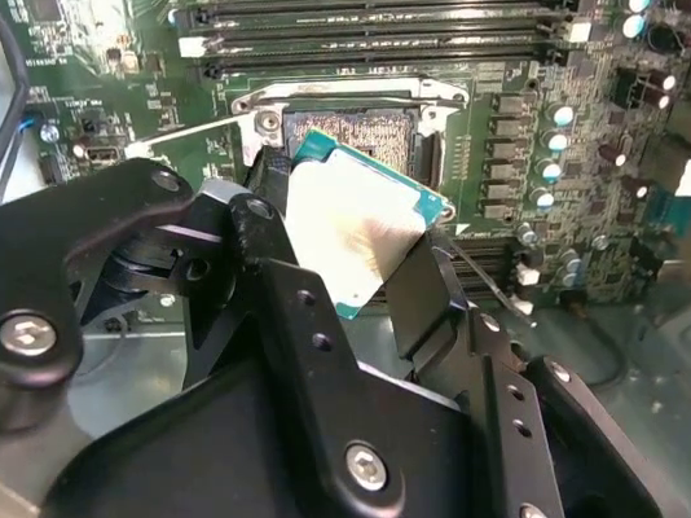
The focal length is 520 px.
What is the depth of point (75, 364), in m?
0.062
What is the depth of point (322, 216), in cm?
14.2
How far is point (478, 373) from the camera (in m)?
0.098
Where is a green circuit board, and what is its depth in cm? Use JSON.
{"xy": [153, 35], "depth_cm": 20.8}
